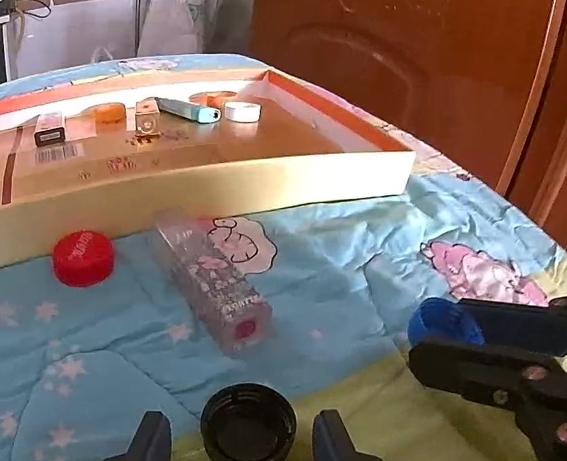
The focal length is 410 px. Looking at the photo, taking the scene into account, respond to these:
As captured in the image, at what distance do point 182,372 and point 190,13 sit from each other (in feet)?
4.904

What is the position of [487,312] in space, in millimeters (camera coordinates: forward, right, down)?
(147, 82, 29)

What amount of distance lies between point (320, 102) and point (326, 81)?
58.6 centimetres

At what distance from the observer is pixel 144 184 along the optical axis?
0.624 ft

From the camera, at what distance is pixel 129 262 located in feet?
0.604

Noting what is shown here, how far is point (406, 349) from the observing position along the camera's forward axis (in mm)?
163

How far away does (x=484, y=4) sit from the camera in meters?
0.521

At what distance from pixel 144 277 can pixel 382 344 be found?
109 mm

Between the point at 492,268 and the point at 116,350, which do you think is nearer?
the point at 116,350

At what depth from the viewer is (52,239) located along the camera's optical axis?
0.178 meters

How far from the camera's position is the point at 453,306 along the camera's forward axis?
0.149 metres

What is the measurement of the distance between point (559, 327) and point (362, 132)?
0.224 metres

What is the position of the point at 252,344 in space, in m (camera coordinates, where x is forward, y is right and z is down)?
(0.154, -0.012, 0.044)

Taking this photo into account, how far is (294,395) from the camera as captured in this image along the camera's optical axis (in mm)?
137

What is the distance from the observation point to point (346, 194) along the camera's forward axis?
0.261 m

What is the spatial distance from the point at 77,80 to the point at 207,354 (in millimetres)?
476

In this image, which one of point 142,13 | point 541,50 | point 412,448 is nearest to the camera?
point 412,448

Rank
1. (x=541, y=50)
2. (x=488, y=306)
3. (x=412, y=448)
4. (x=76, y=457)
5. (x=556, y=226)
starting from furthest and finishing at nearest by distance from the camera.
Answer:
1. (x=556, y=226)
2. (x=541, y=50)
3. (x=488, y=306)
4. (x=412, y=448)
5. (x=76, y=457)

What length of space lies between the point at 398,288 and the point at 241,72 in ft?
1.019

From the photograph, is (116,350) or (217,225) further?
(217,225)

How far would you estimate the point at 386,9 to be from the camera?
0.691 m

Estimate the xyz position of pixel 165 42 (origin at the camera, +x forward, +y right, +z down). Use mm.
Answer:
(1386, -415, -729)

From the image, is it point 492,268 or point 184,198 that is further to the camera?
point 492,268
